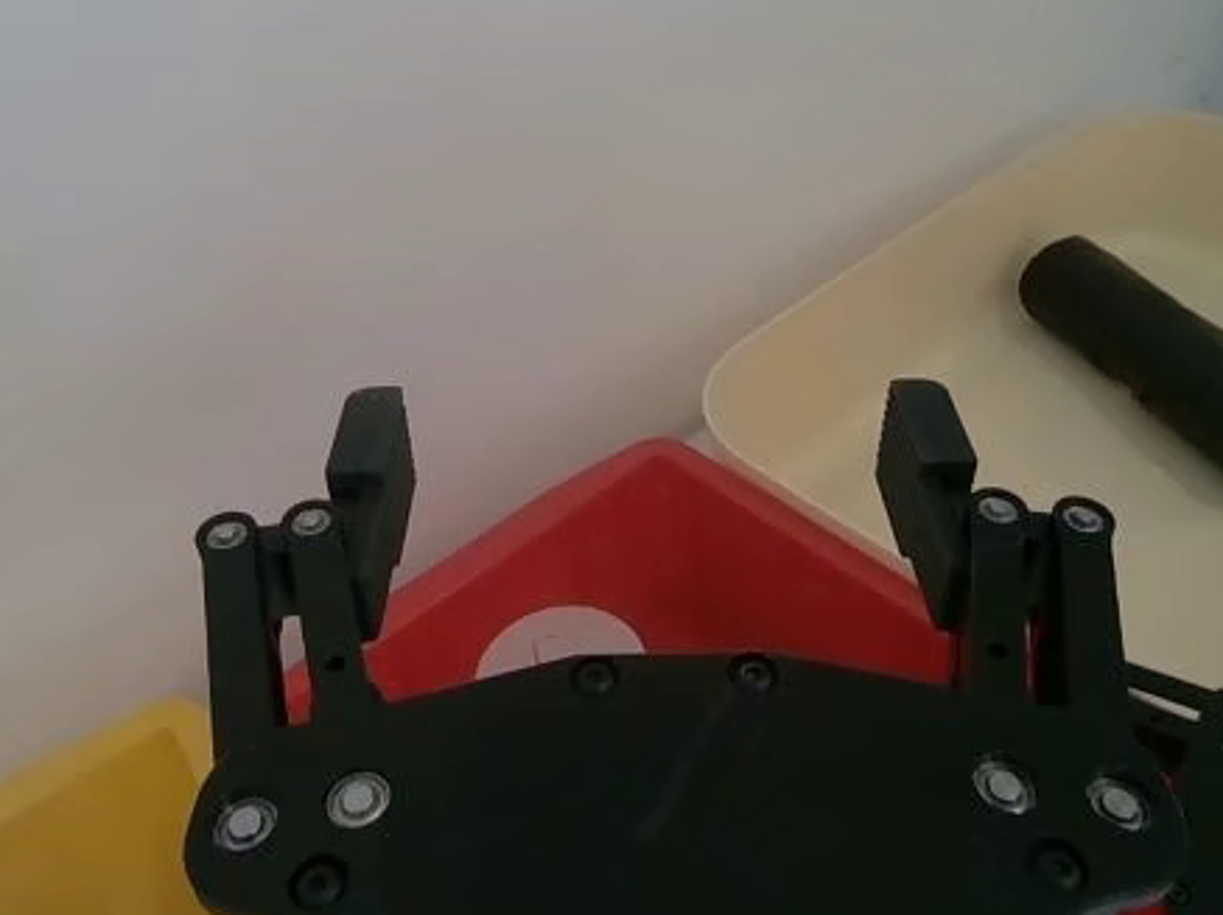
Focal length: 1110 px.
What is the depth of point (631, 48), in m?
0.408
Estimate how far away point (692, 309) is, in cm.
50.0
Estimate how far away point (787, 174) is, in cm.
48.8
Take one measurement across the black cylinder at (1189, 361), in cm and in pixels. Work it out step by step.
Actual size ≈ 4.4 cm
Edge pixels: (1156, 412), (1213, 325)
Size in pixels = sqrt((1213 - 1156)^2 + (412 - 325)^2) = 104 px
